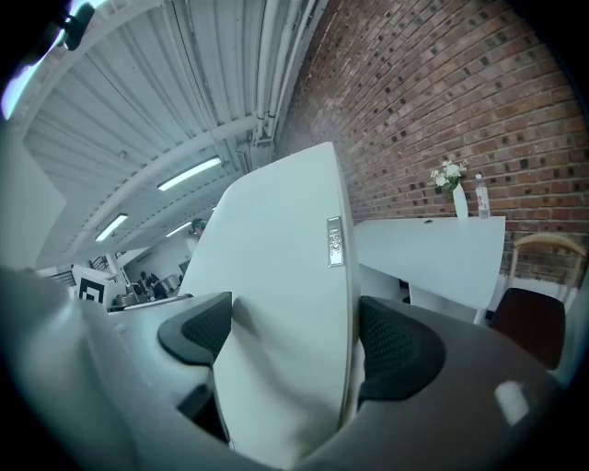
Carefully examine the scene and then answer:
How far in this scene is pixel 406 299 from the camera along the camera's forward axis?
1.065 m

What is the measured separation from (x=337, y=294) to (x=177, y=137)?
272.8 centimetres

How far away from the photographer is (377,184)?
1057 mm

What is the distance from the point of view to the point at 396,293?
44.47 inches

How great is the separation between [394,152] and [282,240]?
1127 mm

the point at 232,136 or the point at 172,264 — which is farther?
the point at 172,264

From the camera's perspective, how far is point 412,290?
494 millimetres

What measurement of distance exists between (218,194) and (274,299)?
497.2 cm

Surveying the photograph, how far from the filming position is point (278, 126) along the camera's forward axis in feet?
6.745

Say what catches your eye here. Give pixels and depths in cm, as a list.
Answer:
- flat board [276,304]: 8.0 cm

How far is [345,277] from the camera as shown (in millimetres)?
72

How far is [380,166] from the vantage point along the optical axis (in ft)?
3.090

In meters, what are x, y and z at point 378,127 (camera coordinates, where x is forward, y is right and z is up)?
(0.772, 0.604, 0.747)

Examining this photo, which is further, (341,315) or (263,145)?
(263,145)

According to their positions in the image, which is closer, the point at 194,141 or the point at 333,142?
the point at 333,142

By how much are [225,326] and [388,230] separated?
113.1cm

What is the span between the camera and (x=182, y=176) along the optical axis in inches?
72.15

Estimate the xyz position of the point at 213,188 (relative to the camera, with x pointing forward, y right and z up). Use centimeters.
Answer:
(365.7, -235.4, 126.7)
